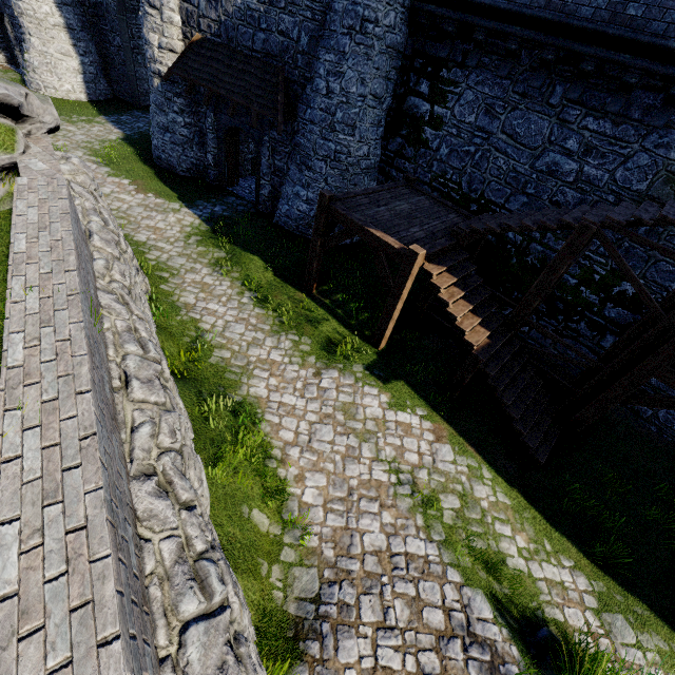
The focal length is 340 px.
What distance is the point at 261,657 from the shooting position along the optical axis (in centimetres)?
453

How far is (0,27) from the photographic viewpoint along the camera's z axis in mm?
21000

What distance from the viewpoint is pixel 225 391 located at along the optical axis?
747 centimetres

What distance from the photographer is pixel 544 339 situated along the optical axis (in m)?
11.6

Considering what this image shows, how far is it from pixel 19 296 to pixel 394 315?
23.6 feet

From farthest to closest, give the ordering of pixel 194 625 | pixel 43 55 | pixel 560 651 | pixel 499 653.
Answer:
pixel 43 55 > pixel 560 651 > pixel 499 653 > pixel 194 625

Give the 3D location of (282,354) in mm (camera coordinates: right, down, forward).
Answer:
(-1479, 465, 9016)

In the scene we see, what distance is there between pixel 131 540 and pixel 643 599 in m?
8.92

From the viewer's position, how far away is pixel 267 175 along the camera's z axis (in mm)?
14055

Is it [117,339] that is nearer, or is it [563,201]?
[117,339]

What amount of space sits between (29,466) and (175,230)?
490 inches

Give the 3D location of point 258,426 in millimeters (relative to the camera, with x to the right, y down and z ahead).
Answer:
(-1652, 1873, 7094)

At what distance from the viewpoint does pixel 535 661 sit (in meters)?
5.01

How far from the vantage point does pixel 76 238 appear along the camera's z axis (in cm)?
382

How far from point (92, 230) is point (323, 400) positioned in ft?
18.2

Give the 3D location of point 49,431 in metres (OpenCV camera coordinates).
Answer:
(-1.84, 0.60, 2.15)

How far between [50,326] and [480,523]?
7.52 m

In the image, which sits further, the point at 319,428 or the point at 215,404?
the point at 319,428

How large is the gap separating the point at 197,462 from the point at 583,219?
8291 millimetres

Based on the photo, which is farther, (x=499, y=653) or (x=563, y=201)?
(x=563, y=201)

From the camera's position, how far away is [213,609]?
2723mm

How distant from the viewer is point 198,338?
8648 millimetres

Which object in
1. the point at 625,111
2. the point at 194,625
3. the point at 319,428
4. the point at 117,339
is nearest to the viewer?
the point at 194,625
